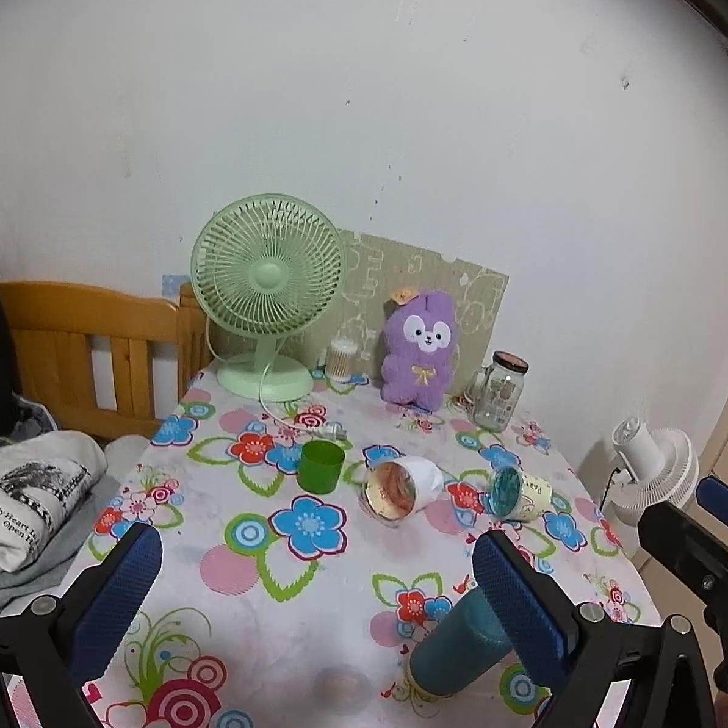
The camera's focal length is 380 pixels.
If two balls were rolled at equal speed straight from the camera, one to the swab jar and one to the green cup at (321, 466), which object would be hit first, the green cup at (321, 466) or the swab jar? The green cup
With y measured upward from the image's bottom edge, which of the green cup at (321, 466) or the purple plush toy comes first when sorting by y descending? The purple plush toy
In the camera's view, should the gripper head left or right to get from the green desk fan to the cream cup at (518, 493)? Right
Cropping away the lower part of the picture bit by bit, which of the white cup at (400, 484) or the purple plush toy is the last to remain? The purple plush toy
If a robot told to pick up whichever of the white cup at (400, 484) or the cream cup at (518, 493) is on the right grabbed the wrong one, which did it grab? The white cup
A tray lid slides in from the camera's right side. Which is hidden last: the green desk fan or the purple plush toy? The green desk fan
